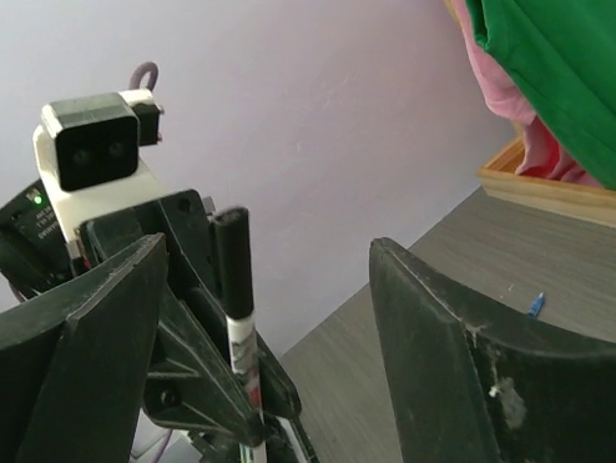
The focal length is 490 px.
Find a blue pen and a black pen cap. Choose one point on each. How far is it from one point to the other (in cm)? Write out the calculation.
Blue pen: pixel (536, 306), depth ≈ 58.6 cm
Black pen cap: pixel (228, 224), depth ≈ 16.6 cm
Offset in the image plane ≈ 35.7 cm
Depth offset = 58.6 - 16.6 = 42.0 cm
Straight-line distance = √(offset in the image plane² + depth offset²) = √(35.7² + 42.0²) = 55.1 cm
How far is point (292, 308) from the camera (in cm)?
90.8
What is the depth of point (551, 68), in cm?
47.7
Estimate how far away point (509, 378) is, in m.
0.06
